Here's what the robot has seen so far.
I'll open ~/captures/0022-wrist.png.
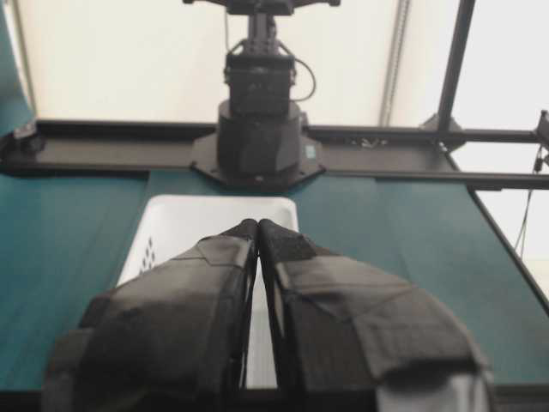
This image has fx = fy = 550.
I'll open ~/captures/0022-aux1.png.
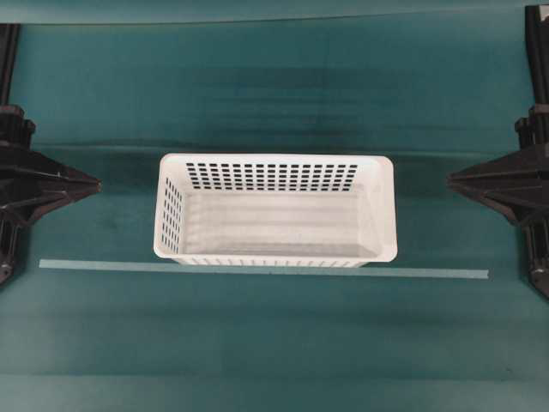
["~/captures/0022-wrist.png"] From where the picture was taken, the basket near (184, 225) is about 52.5 centimeters away.
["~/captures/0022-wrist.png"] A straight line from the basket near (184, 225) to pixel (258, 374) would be 15.5 centimeters long.
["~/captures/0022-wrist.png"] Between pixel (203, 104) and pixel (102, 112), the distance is 28.1 centimeters.
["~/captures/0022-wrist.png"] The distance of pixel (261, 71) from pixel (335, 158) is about 23.2 centimeters.
